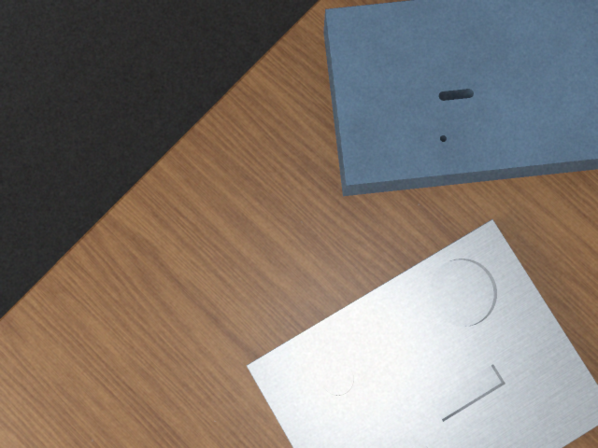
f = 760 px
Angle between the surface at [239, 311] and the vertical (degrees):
90
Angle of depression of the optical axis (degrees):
82
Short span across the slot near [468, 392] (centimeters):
1.6
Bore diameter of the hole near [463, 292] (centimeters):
4.9
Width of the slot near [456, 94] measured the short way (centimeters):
0.7
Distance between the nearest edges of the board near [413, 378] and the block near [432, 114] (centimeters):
3.1
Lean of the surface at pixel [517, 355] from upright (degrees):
90
